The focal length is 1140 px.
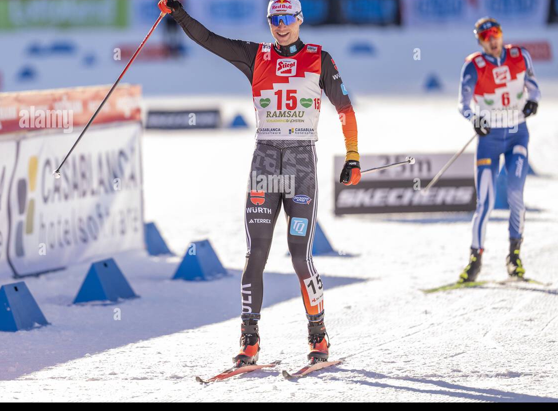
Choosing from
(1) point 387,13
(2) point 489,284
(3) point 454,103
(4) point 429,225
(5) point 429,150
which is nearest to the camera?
(2) point 489,284

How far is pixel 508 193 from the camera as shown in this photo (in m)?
9.80

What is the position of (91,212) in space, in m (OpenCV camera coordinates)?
(-1.81, 0.06, 10.92)

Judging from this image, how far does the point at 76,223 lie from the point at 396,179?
158 inches

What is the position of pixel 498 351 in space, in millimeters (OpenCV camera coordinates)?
(1418, 940, 7352)

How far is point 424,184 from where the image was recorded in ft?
42.7

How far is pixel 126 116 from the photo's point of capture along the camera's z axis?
11456 millimetres

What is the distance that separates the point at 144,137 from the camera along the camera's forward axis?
68.1 feet

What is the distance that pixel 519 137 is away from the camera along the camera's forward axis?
9647 mm

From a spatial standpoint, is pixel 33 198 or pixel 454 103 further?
pixel 454 103

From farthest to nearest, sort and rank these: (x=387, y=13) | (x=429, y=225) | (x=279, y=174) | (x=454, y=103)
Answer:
(x=387, y=13) > (x=454, y=103) > (x=429, y=225) > (x=279, y=174)

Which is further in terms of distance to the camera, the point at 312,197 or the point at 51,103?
the point at 51,103

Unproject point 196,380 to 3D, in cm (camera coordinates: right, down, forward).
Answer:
(-48, 102, 664)

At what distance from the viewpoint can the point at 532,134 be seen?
61.6 feet

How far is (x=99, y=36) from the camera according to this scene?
95.8ft

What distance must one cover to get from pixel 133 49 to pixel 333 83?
2144 cm

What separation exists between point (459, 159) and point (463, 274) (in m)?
3.57

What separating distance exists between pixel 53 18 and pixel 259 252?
23.6 m

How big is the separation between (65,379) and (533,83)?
4956mm

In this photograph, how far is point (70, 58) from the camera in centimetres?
2850

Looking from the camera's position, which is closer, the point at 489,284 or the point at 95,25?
the point at 489,284

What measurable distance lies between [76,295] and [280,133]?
10.1ft

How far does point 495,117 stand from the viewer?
961 centimetres
